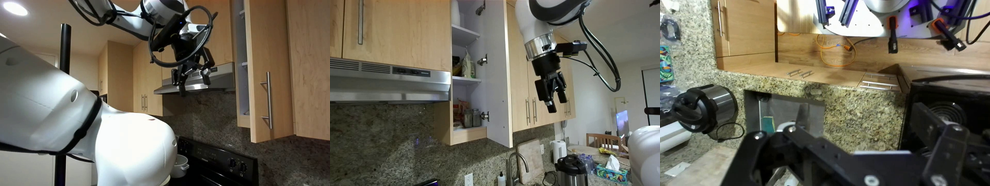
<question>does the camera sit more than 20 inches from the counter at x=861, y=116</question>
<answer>Yes</answer>
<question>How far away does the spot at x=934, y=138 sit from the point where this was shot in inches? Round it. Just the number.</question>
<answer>5</answer>
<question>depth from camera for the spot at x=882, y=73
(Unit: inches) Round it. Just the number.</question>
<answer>67</answer>
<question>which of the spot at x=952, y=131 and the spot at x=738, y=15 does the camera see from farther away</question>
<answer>spot at x=738, y=15</answer>
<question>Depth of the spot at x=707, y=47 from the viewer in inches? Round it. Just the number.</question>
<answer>45</answer>
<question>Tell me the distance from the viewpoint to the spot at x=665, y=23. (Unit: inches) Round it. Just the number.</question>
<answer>44</answer>
